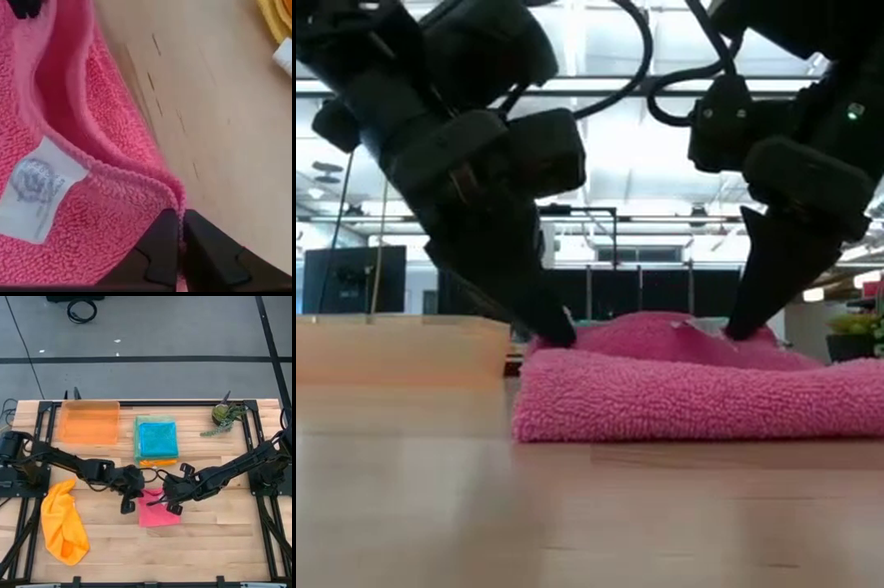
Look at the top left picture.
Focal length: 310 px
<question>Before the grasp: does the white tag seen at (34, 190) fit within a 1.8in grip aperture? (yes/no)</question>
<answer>Yes.</answer>
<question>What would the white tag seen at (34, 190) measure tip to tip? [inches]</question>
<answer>1.5in.</answer>
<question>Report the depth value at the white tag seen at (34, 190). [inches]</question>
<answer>4.6in.</answer>
